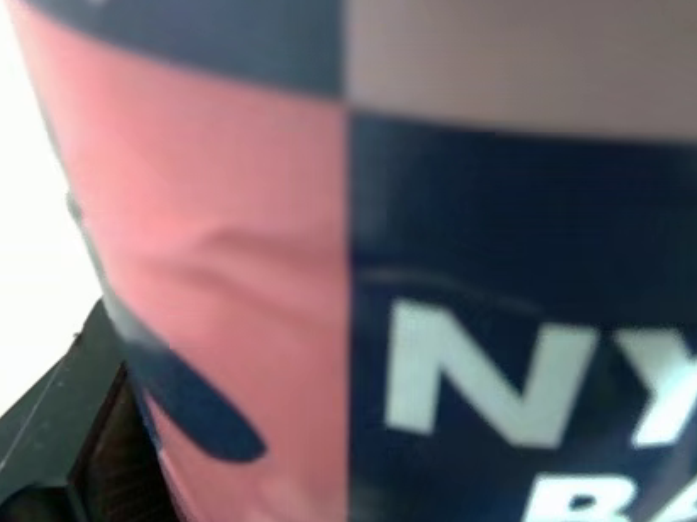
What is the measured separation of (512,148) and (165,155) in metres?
0.024

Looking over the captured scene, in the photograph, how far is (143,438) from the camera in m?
0.069

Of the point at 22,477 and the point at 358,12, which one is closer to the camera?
the point at 358,12

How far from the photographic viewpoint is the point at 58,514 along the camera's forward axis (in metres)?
0.061

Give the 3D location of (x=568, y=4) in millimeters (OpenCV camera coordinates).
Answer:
(12, -14, 35)

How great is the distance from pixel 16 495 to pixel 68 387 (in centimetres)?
1.1

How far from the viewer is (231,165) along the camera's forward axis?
0.045m

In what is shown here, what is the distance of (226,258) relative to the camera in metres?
0.049

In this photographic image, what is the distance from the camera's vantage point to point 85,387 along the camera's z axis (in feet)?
0.218

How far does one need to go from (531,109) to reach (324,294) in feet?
0.062

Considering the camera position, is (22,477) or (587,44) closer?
(587,44)

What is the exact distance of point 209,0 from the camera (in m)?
0.039

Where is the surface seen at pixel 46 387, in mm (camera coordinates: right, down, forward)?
(-29, 12, 67)

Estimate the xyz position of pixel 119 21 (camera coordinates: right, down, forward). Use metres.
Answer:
(-0.015, -0.015, 0.043)

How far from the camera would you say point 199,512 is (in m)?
0.064

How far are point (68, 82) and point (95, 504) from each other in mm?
38

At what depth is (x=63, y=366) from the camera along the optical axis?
6.9 centimetres

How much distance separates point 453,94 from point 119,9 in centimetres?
2.2

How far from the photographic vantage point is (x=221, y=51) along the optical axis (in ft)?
0.134
